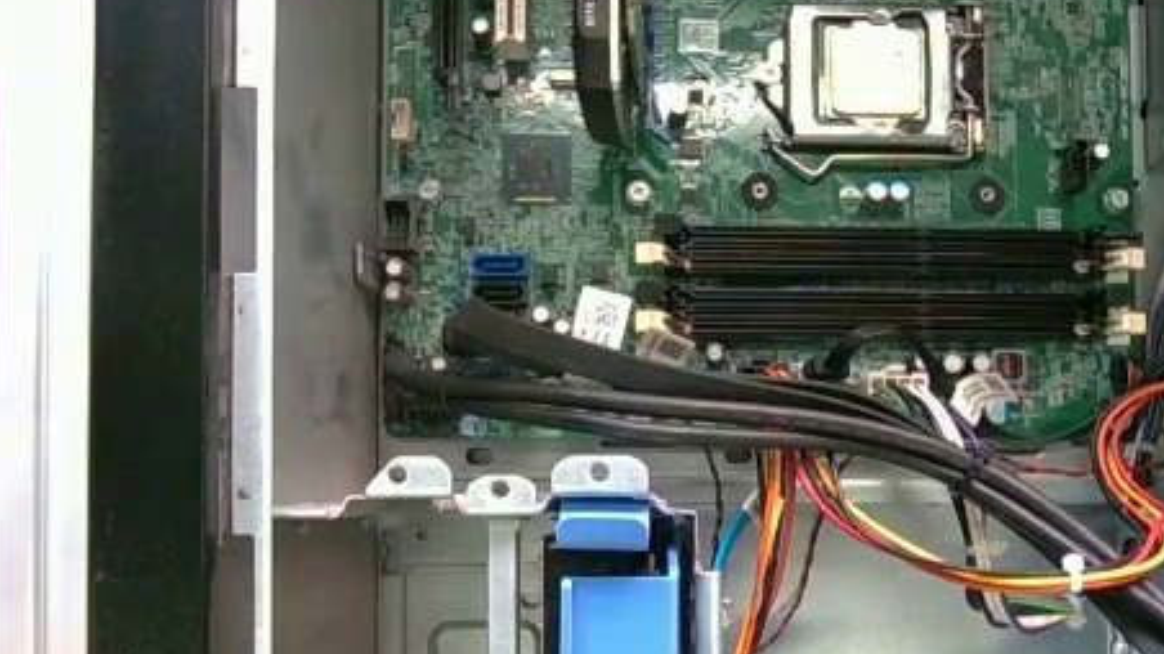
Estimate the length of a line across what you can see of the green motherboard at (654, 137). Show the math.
True size ≈ 24.2 cm
Endpoints: (384, 137), (1129, 137)
Size in the image = 1129 - 384 = 745 px
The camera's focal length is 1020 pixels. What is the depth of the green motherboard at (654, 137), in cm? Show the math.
Distance = focal length × true size / size in the image = 1020 × 24.2 / 745 = 33.1 cm
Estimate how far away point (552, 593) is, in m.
0.185
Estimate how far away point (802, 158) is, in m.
0.330
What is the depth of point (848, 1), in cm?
33.1
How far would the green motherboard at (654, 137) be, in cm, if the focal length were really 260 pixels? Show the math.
Distance = focal length × true size / size in the image = 260 × 24.2 / 745 = 8.4 cm
